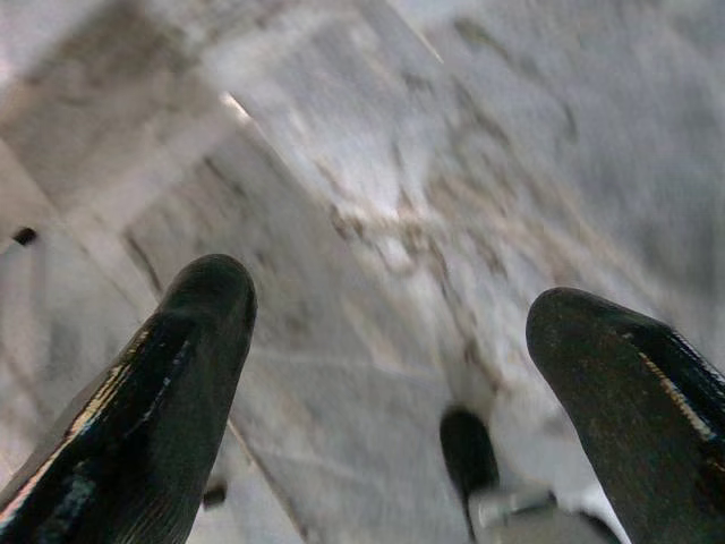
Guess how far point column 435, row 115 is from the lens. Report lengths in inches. 29.0
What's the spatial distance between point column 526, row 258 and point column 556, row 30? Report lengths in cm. 38.3
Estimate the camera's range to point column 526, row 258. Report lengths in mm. 682
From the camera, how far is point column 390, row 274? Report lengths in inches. 27.4
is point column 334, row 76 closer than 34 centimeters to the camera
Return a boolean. false
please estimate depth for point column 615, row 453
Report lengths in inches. 2.9
